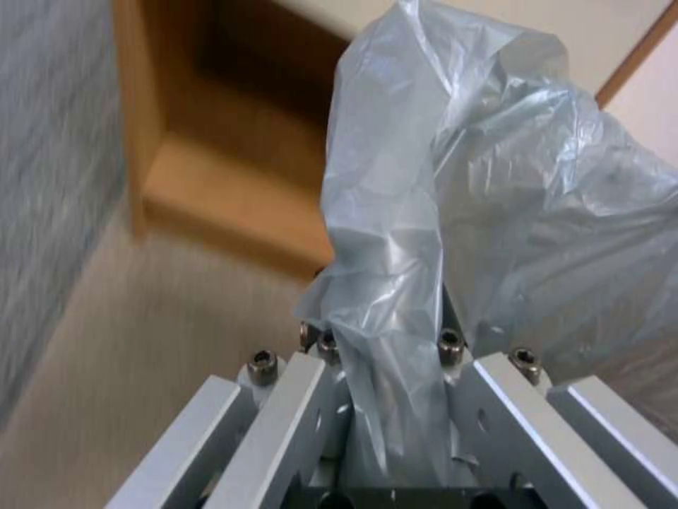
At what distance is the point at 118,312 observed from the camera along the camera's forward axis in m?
0.38

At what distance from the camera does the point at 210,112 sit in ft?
1.54

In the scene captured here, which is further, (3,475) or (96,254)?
(96,254)

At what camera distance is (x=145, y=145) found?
36.2 centimetres

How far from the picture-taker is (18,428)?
0.985 feet

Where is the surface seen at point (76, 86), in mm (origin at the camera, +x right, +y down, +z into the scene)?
(-379, -180, 488)

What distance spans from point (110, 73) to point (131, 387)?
0.38m

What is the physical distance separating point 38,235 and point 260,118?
28.7cm

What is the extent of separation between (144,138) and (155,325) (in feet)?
0.50

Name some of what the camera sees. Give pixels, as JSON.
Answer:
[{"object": "garbage bag", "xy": [396, 282]}]

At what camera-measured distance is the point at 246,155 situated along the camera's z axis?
460 millimetres

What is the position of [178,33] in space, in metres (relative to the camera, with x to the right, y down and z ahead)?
(-0.183, -0.186, 0.385)

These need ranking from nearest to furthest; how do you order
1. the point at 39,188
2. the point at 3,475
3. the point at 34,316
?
the point at 3,475, the point at 34,316, the point at 39,188

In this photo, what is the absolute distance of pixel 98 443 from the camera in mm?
317

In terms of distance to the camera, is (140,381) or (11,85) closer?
(140,381)

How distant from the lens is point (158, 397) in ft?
1.16

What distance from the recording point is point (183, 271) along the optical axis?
42.4 cm

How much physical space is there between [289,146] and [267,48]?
166mm
